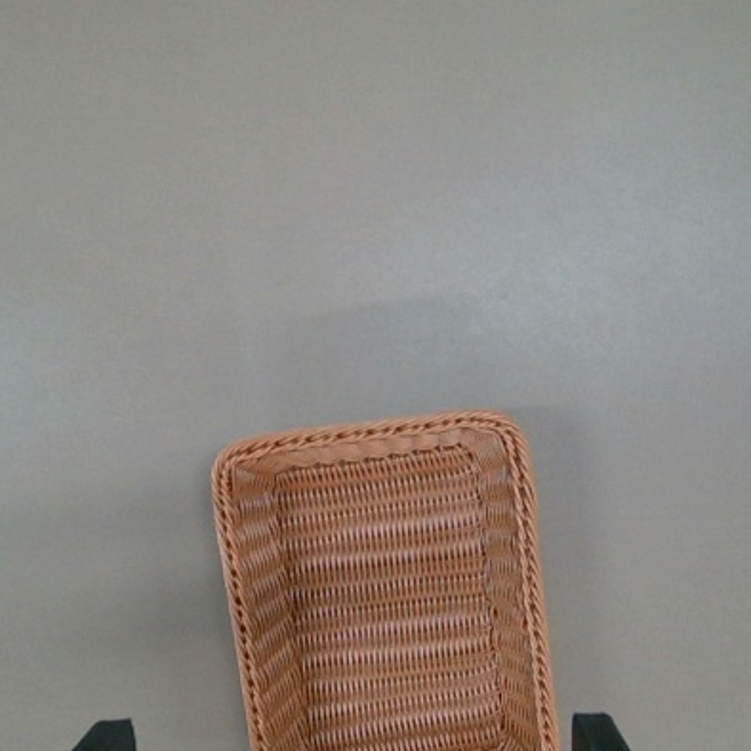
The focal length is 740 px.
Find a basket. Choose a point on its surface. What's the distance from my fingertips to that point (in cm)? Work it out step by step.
Where the fingertips would meet: pixel (356, 729), depth ≈ 16.4 cm
Basket: pixel (376, 542), depth ≈ 62.4 cm
Forward = object depth - fingertip depth = 62.4 - 16.4 = 46.0 cm
Right of the fingertips ≈ -1.3 cm
Down from the fingertips ≈ 0.9 cm
Distance = sqrt(forward^2 + right^2 + down^2) = sqrt(46.0^2 + (-1.3)^2 + 0.9^2) = 46.0 cm
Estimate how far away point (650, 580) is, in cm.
62.1
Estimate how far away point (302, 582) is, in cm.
63.1
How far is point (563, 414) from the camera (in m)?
0.608
